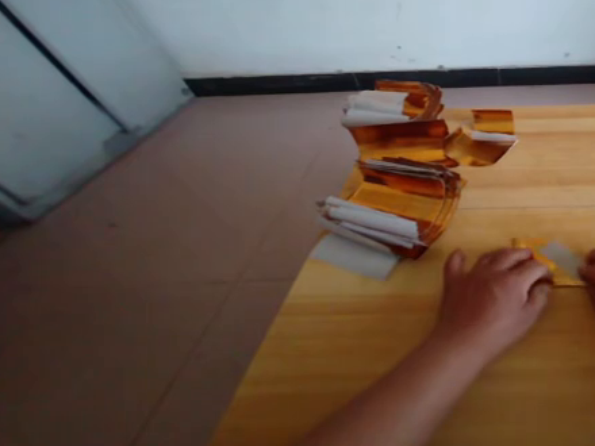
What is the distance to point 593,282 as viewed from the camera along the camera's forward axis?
1.247 feet

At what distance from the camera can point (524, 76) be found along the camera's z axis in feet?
5.339

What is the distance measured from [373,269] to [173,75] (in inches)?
71.34

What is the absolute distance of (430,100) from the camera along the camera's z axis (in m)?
0.654

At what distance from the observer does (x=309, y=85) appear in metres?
1.893

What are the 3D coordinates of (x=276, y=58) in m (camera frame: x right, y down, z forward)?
(-0.143, -0.840, 1.785)

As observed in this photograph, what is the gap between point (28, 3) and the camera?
4.901 feet

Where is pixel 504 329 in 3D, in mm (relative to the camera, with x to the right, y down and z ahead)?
(158, 122, 367)

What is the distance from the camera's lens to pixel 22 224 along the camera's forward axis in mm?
1816

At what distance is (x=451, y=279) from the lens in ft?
1.440

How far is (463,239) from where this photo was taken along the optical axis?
1.658 feet

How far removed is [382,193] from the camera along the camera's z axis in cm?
57.2

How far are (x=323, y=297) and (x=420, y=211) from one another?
0.148 meters

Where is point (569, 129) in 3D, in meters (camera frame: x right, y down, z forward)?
(0.397, -0.168, 0.586)
